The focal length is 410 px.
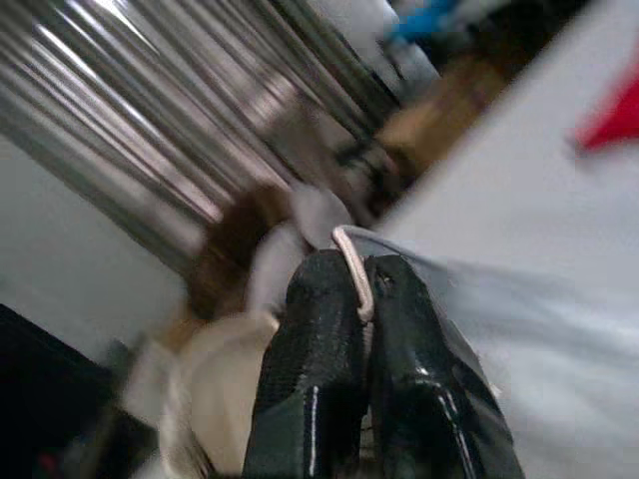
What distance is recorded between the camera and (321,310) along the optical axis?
6.9cm

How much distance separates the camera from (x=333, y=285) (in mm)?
75

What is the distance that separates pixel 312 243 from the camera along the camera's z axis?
1214mm

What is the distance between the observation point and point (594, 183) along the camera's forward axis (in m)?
0.347

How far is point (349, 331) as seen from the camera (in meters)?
0.068

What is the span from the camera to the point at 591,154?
1.227 ft

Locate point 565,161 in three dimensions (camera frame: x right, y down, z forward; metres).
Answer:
(0.238, -0.076, 0.393)

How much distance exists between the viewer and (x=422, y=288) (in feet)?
0.250

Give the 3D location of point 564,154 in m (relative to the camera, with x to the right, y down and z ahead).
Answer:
(0.242, -0.085, 0.401)

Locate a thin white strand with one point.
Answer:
(348, 254)

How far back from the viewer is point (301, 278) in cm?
7.9
